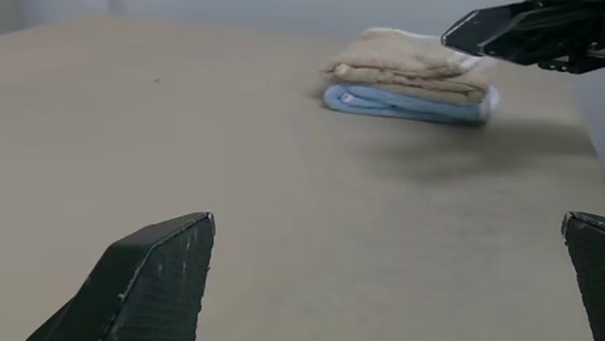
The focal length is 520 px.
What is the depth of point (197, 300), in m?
0.10
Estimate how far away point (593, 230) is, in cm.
9.2
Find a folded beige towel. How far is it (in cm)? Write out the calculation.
Pixel: (397, 53)
Opposite edges: (341, 52), (491, 78)
Size in pixels = sqrt((491 - 341)**2 + (78 - 52)**2) = 152 px
Real size ~ 14.8 cm
Distance = focal length * real size / size in pixels = 520 * 14.8 / 152 = 50.6 cm
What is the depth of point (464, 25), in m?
0.34
